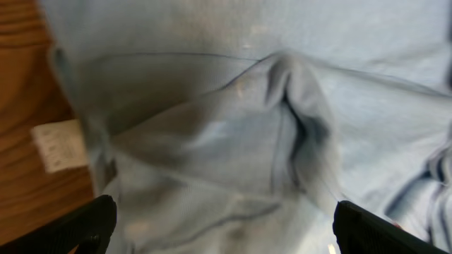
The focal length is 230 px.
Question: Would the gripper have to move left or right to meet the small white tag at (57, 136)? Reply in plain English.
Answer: Aligning the TCP with the small white tag at (57, 136) requires a shift to the left.

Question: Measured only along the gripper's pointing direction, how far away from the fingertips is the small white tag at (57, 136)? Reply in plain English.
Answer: The axial distance from the jaws to the small white tag at (57, 136) is 0.037 metres.

